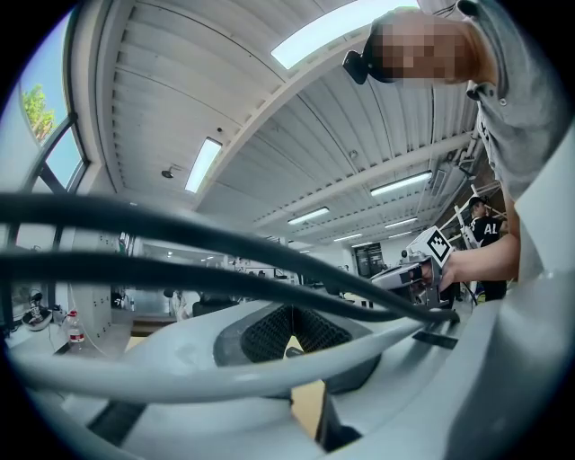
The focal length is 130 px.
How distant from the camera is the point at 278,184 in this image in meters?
2.628

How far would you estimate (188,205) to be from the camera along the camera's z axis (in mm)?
2810

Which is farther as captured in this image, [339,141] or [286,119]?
[339,141]

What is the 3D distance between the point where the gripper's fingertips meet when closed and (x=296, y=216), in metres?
3.702

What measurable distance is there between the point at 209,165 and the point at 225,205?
1.779 metres

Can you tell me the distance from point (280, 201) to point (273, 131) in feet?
5.968

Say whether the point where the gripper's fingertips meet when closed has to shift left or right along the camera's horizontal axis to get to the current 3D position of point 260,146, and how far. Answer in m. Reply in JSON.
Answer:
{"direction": "left", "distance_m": 0.452}

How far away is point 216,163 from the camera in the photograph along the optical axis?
1.835 metres

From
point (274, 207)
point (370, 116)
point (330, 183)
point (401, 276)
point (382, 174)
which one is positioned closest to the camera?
point (401, 276)

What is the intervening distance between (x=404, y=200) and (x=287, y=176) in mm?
3593

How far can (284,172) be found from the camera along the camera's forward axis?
2.298 metres

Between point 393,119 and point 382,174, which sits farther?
point 382,174

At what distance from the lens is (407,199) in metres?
3.253

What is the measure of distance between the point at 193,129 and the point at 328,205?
10.698 feet

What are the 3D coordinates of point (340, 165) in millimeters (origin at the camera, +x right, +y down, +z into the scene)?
(877, -1118, 2185)

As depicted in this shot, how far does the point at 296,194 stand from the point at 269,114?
1.931 m

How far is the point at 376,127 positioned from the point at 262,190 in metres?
2.291

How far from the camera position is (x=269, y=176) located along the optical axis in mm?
2378

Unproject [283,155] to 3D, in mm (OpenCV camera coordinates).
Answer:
(-118, -1135, 1948)

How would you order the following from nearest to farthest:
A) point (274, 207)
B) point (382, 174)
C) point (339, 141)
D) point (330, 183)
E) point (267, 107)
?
point (267, 107), point (339, 141), point (382, 174), point (330, 183), point (274, 207)

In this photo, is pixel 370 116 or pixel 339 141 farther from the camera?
pixel 339 141

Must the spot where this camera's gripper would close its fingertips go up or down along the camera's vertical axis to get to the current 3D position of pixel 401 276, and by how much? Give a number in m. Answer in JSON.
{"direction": "down", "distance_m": 0.034}

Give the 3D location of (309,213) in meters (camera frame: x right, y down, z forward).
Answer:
(0.449, -0.384, 3.266)

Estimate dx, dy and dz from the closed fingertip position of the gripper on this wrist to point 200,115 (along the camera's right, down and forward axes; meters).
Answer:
(-1.060, -1.381, 1.017)

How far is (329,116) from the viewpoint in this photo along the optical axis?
1.347m

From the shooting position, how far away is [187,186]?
1.785 metres

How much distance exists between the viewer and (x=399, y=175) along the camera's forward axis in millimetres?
2354
